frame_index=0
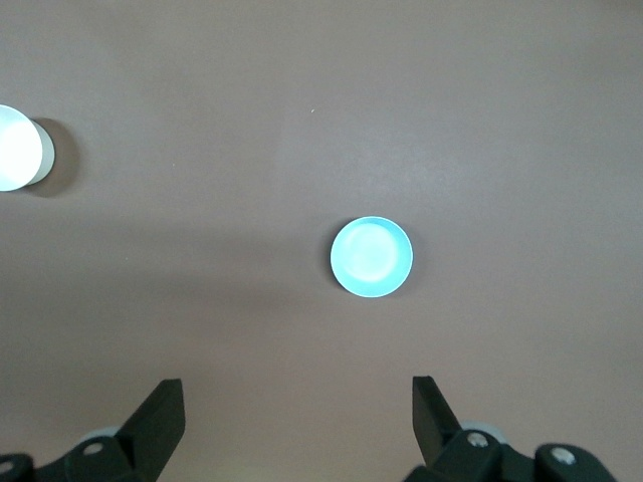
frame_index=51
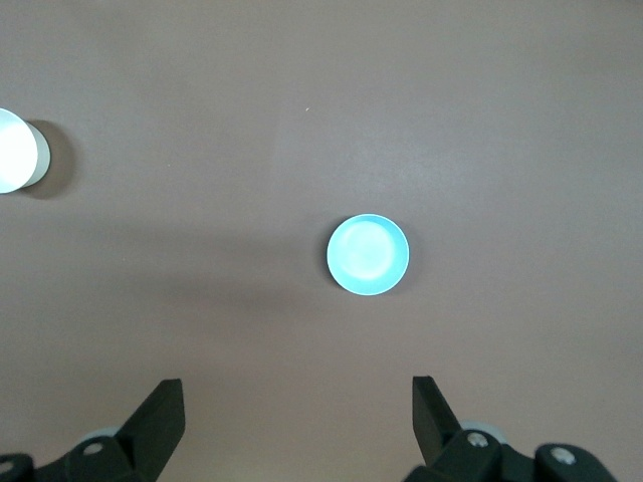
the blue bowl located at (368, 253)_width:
12 cm.
